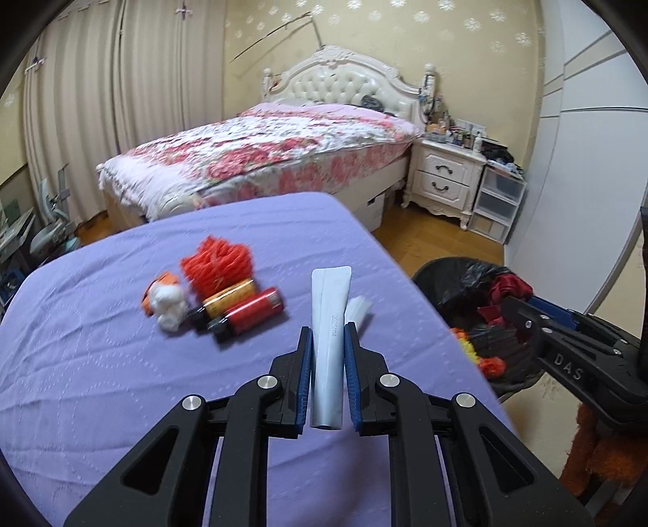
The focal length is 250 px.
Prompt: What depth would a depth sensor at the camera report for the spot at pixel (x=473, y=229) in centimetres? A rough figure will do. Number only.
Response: 161

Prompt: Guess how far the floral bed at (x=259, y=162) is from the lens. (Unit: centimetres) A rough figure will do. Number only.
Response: 65

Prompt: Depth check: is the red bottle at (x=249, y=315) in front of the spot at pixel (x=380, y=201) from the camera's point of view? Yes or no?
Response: yes

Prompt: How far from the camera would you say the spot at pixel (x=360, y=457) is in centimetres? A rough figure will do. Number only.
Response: 13

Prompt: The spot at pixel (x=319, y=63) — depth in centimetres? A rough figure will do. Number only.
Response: 178

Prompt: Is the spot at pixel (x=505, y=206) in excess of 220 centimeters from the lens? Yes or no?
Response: no

